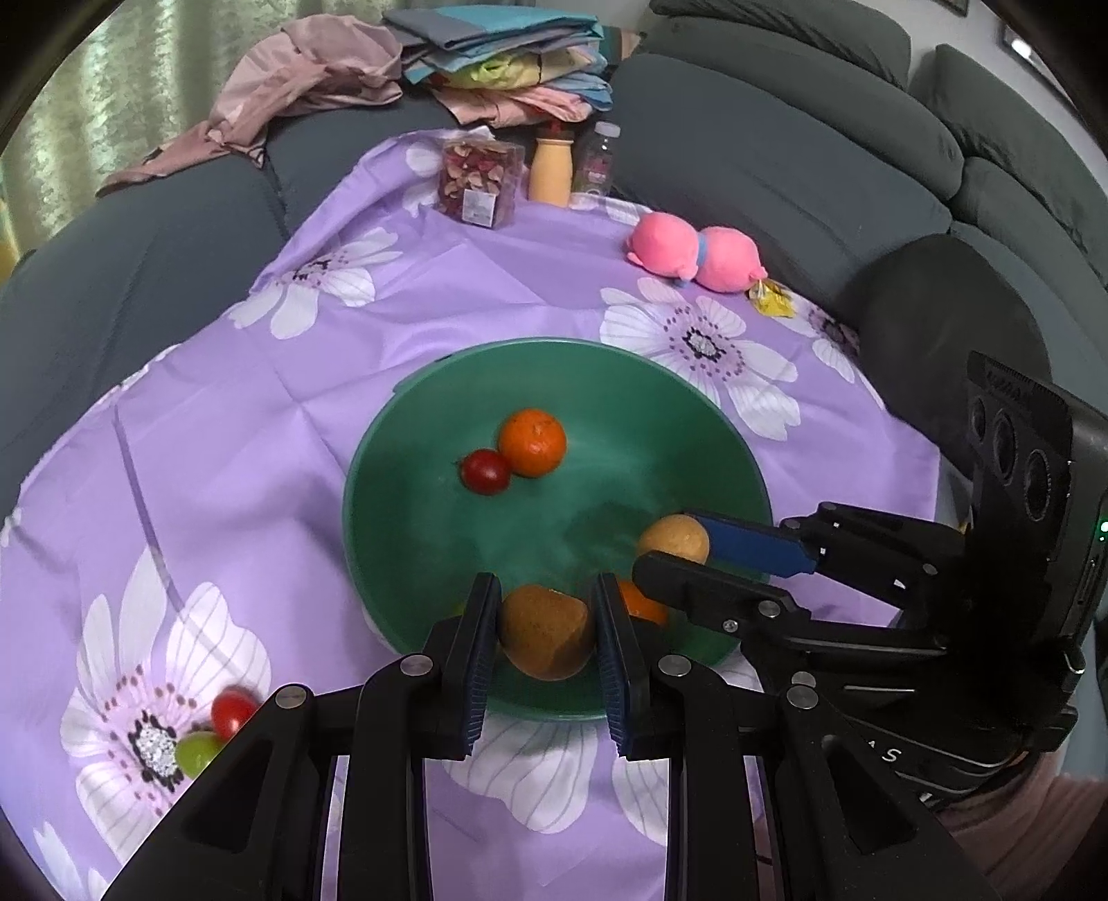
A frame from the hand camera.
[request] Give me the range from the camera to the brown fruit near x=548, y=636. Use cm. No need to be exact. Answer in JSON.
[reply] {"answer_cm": 10}
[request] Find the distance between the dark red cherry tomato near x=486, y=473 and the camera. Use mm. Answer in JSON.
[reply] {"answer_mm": 257}
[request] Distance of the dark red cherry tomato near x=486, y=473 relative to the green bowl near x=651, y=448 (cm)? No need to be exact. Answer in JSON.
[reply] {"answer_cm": 11}
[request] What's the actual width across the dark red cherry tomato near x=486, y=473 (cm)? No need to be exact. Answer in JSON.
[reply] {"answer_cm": 3}
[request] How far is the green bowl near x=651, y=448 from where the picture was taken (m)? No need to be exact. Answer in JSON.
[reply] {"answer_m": 0.27}
